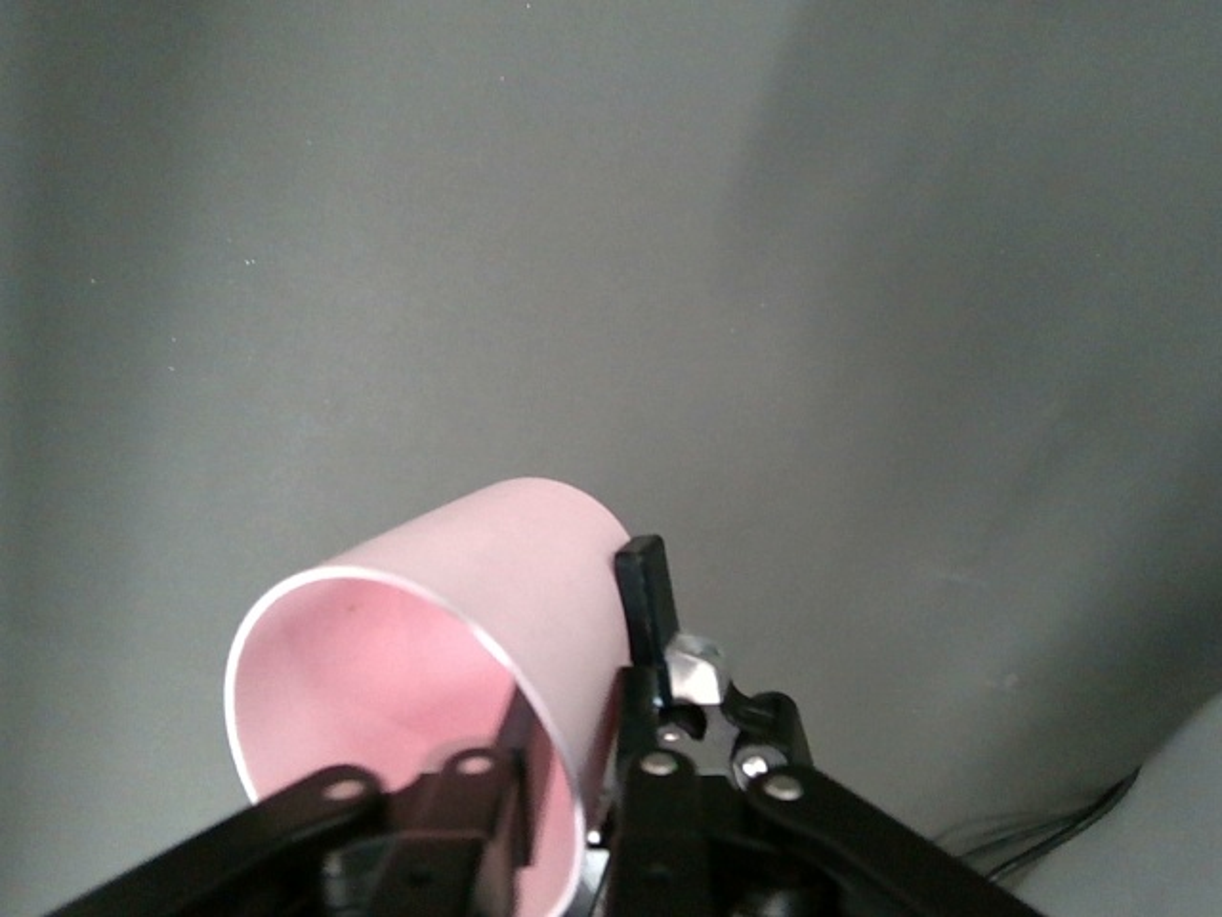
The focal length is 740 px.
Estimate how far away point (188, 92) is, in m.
0.448
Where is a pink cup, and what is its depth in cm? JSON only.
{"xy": [384, 660], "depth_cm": 19.1}
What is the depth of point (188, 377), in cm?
52.9
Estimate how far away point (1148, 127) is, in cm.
48.1
